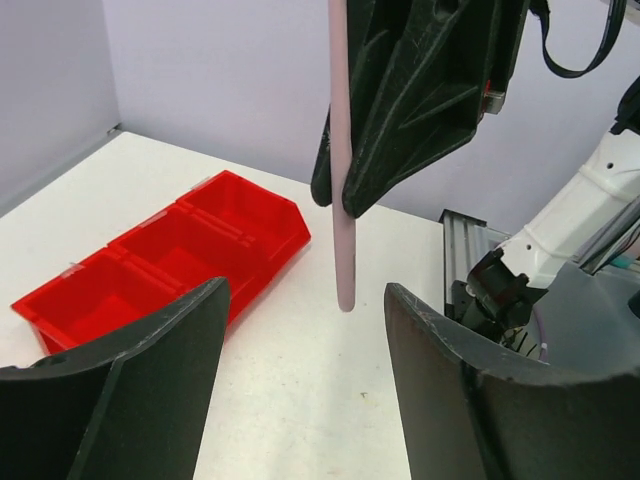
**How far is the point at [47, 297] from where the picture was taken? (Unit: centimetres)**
about 43 centimetres

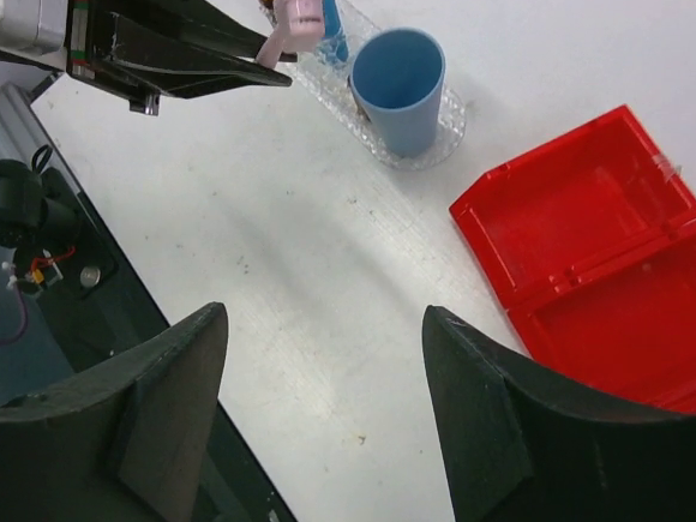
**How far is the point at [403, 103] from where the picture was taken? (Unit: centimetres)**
about 54 centimetres

